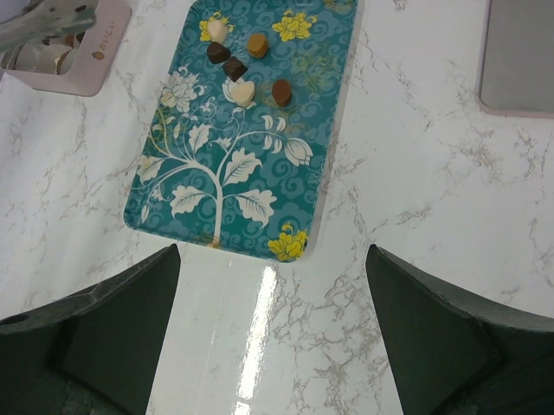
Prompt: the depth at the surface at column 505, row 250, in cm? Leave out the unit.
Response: 33.4

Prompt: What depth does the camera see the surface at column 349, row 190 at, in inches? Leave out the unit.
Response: 15.6

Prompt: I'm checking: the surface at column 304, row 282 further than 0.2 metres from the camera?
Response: yes

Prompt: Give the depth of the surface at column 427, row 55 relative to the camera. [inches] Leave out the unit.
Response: 16.1

